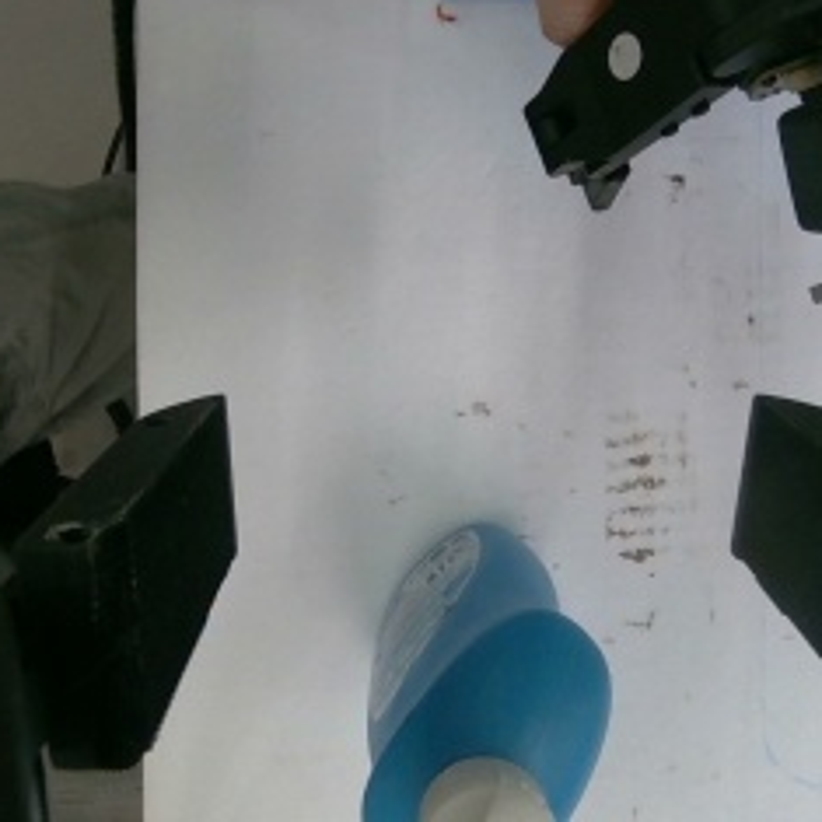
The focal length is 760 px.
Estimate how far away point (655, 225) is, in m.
0.360
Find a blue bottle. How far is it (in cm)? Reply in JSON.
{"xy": [491, 687], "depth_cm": 20.0}
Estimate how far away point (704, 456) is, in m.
0.363
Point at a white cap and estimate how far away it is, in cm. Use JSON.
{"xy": [470, 785], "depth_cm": 18.0}
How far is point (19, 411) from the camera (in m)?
0.485
